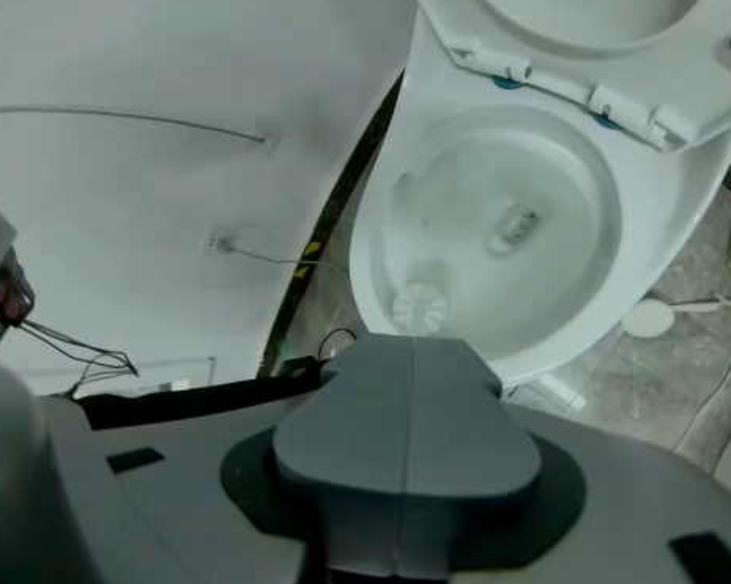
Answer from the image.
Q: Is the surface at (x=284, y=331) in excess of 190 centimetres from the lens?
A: no
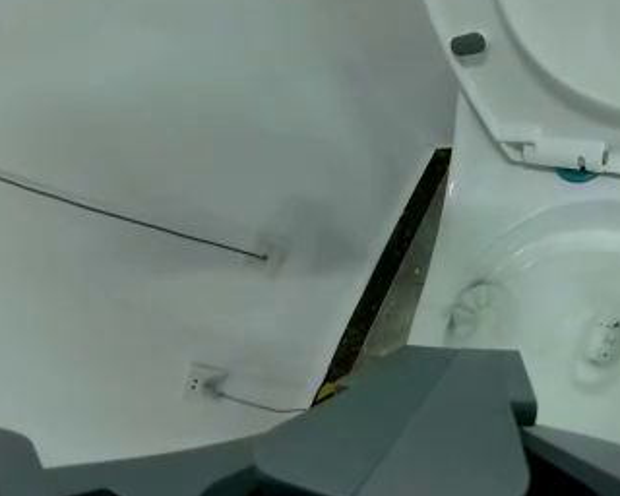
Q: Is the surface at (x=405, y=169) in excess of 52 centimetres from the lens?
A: yes
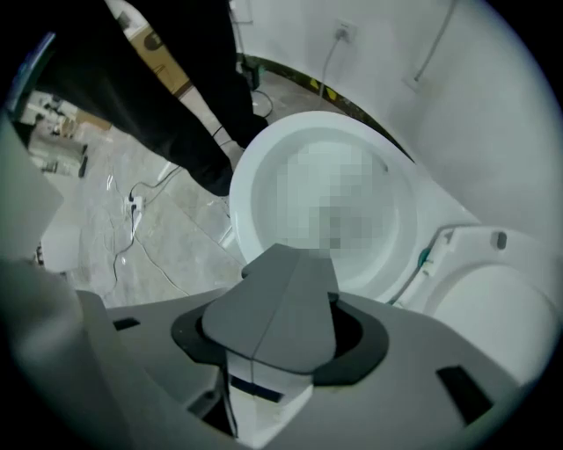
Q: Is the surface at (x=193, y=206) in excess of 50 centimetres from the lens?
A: yes
